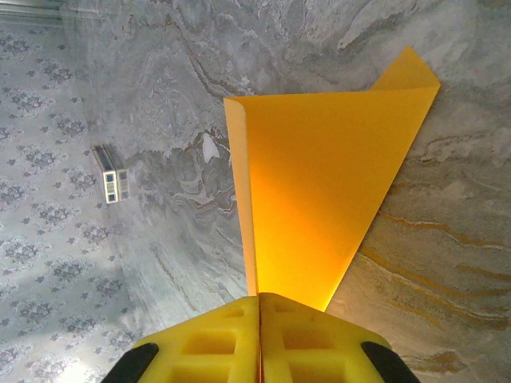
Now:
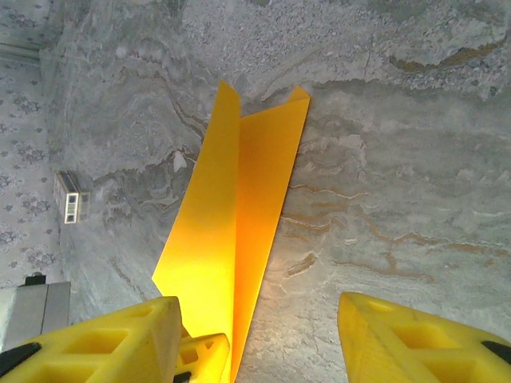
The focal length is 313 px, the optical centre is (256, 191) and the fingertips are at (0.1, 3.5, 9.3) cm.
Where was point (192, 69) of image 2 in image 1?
[213, 3]
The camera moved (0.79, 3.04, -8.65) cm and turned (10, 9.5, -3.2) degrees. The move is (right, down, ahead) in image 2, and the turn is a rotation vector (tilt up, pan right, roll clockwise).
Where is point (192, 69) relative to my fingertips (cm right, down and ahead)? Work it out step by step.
Match in image 1: (213, 3)
Lens distortion: small
Without the rotation = (213, 3) rotated by (-10, -9.5, 3.2) degrees = (173, 63)
Parallax in x = 173 - 192 = -19 px
Pixels from centre = 173 - 256 = -83 px
Depth = (focal length × move right - pixels from centre × move ahead) / parallax = (313 × 0.79 - (-83) × (-8.65)) / (-19) = (247.27 - 717.95) / (-19) = -470.68 / (-19) = 24.8 cm
Right of the camera = (x - centre x) × depth / focal length = (192 - 256) × 24.8 / 313 = -5.1 cm
Down from the camera = (y - centre y) × depth / focal length = (69 - 191) × 24.8 / 313 = -9.7 cm
Offset = (right, down, depth) - fingertips = (-5.1, -9.7, 24.8) - (0.1, 3.5, 9.3) = (-5.2, -13.2, 15.5) cm
If I closed now, would that point be between the fingertips? no
